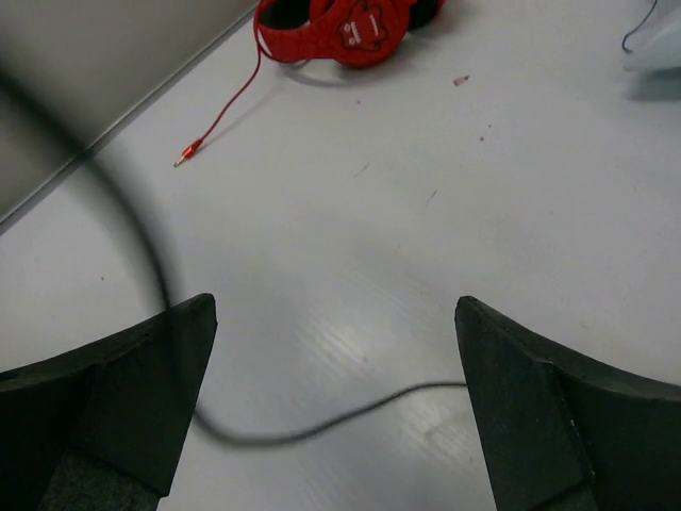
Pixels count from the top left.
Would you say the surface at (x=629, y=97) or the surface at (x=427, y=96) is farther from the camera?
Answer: The surface at (x=427, y=96)
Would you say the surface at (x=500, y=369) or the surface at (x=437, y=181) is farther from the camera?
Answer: The surface at (x=437, y=181)
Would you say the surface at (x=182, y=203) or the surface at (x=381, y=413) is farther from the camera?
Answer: The surface at (x=182, y=203)
